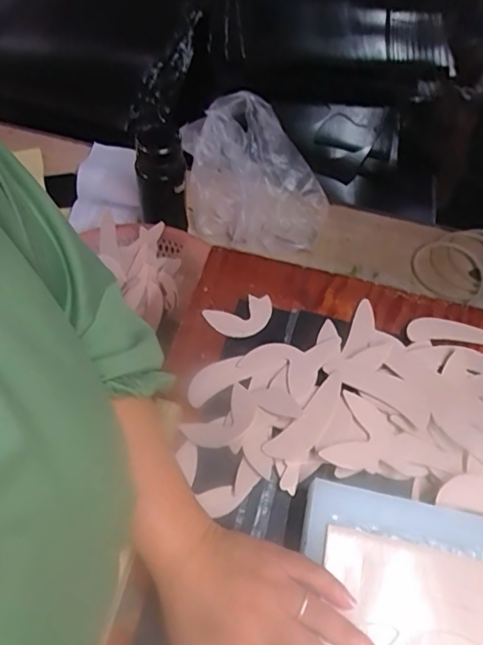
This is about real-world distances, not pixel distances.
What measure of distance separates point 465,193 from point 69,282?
4.270 ft

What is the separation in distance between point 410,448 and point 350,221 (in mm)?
598

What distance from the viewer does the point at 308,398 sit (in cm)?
47.0

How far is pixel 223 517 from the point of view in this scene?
42.6 cm

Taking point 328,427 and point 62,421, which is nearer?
point 62,421

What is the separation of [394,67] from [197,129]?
693 millimetres

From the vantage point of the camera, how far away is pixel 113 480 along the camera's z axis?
296mm

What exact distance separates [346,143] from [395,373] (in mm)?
941

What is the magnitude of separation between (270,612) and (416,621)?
0.341 ft

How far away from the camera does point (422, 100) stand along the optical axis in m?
1.334

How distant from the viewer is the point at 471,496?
0.420 m

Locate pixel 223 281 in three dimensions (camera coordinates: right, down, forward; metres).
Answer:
(-0.019, -0.044, 0.554)

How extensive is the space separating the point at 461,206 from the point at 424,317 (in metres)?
1.040

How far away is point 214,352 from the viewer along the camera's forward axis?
0.508 metres

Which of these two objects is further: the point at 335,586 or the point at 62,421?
the point at 335,586

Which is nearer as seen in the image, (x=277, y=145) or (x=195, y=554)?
(x=195, y=554)

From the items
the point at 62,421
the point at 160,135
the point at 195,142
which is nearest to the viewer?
the point at 62,421

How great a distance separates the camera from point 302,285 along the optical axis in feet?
1.815

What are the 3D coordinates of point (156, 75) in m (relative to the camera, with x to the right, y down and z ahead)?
(-0.207, -0.598, 1.253)

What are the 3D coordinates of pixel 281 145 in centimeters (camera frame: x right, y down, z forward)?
(7.0, -31.1, 90.9)

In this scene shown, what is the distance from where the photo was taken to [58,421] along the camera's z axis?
0.884 ft

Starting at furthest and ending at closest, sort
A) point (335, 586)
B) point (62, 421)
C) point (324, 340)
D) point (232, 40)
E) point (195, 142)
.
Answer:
point (232, 40) → point (195, 142) → point (324, 340) → point (335, 586) → point (62, 421)

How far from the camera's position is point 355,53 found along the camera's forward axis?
1.480 meters
